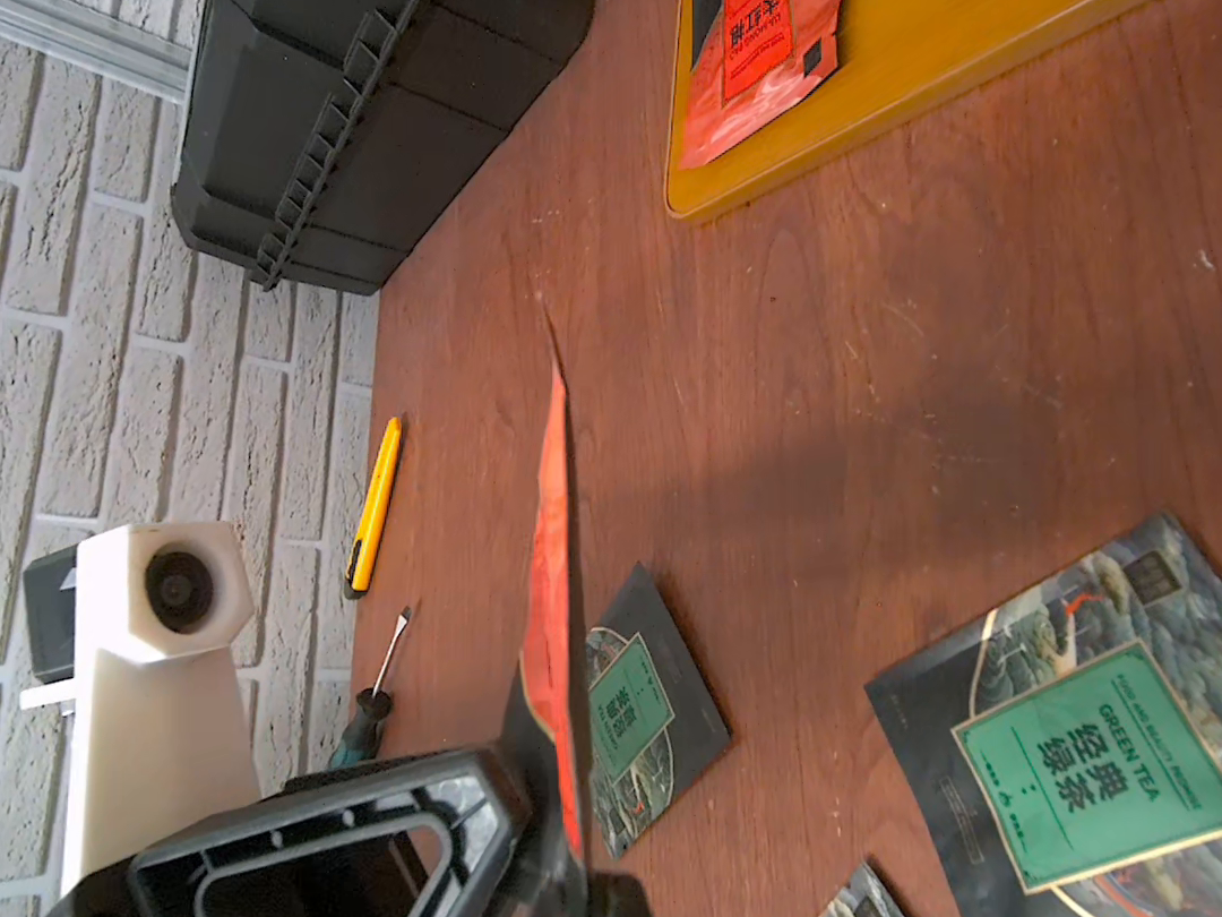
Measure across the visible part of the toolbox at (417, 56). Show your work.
True span ~ 20.9 cm
Opposite edges: (202, 21), (553, 78)
Span in pixels = sqrt((553 - 202)**2 + (78 - 21)**2) = 356 px
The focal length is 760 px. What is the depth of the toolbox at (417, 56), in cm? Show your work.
Depth = focal length * true span / span in pixels = 760 * 20.9 / 356 = 44.6 cm
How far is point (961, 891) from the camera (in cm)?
19.7
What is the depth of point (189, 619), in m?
0.184
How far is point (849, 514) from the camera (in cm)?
24.4
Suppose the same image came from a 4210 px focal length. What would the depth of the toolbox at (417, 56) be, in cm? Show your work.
Depth = focal length * true span / span in pixels = 4210 * 20.9 / 356 = 247.2 cm
